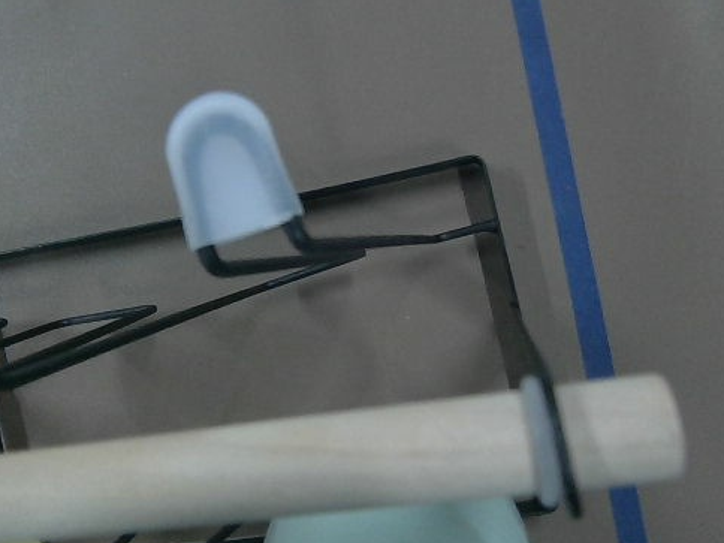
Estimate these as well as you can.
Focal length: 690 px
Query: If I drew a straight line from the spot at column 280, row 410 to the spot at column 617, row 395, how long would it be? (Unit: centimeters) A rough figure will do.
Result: 21cm
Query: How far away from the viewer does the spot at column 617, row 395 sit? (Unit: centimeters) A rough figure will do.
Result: 9cm
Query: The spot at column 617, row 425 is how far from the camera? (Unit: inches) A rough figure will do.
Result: 3in
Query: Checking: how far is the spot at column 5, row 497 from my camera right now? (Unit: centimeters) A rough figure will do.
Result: 10cm
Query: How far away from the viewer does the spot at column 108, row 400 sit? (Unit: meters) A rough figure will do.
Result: 0.29m
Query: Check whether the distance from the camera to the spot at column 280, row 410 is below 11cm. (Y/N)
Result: N
